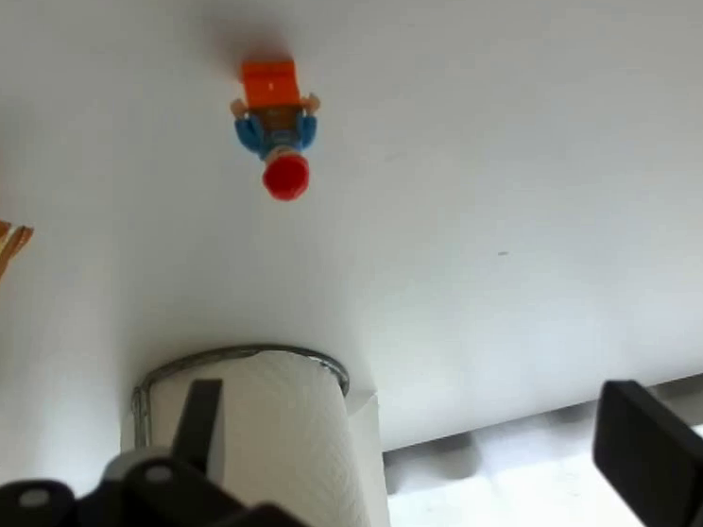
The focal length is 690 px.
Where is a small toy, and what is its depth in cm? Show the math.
Location: (276, 113)
Opposite edges: (263, 182), (282, 60)
Apparent size = √((282 − 263)² + (182 − 60)²) = 123 px
Actual size ≈ 3.6 cm
Depth = focal length × actual size / apparent size = 690 × 3.6 / 123 = 20.2 cm
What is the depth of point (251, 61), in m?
0.199
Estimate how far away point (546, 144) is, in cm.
24.7
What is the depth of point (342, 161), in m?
0.240
